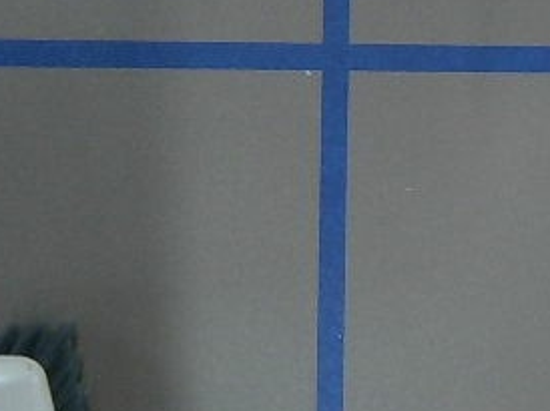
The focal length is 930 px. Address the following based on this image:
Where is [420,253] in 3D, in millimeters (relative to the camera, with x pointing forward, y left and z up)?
(339, -53, -18)

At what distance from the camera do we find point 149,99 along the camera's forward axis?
33.8cm

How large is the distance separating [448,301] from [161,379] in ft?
0.357

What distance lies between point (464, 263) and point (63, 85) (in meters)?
0.160

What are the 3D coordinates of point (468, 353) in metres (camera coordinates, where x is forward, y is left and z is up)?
(0.342, -0.071, -0.055)

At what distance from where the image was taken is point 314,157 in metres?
0.338

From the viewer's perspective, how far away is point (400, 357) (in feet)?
1.125

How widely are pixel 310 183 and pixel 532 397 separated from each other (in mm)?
114

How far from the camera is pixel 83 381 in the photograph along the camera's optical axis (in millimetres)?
347

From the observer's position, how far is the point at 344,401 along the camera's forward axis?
0.345 m

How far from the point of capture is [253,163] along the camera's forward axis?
339 mm

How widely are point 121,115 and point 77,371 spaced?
0.310 feet

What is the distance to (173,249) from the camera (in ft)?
1.123

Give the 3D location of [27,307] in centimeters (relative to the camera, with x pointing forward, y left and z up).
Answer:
(34.6, 9.0, -3.7)

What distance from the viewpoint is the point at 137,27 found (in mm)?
336

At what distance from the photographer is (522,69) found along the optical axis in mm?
333

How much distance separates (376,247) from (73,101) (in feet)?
0.401

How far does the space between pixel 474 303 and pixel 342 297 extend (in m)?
0.049
